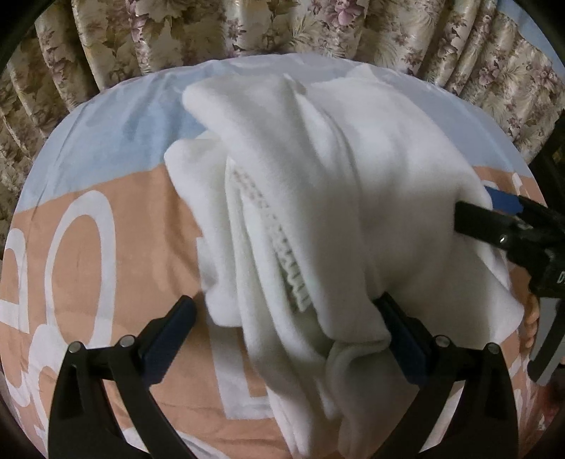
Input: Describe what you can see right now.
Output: I see a crumpled white cloth between my black gripper fingers, lying on a peach-and-blue covering with white markings, with floral fabric hanging behind it.
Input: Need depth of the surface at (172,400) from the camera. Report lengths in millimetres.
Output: 84 mm
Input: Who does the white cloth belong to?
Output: I can't tell who owns it from this picture.
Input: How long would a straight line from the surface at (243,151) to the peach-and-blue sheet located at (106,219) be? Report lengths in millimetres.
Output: 131 mm
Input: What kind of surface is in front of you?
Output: It's a flat surface covered with a peach-and-blue cloth that has white markings on it.
